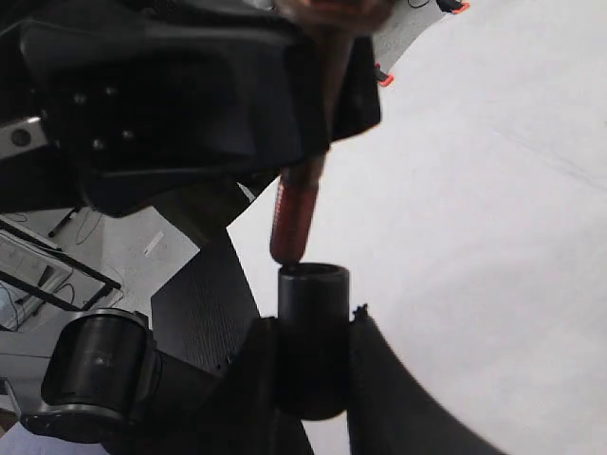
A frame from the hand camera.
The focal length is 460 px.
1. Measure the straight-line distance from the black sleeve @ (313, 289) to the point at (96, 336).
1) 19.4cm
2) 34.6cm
2
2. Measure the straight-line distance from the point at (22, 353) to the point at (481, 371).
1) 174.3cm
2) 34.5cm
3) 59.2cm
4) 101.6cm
2
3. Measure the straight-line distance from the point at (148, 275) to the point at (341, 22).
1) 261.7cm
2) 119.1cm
1
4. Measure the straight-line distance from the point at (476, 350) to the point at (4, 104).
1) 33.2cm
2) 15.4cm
1
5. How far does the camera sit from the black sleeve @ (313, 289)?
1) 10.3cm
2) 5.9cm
1
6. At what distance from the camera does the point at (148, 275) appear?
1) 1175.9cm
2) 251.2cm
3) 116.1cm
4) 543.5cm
2
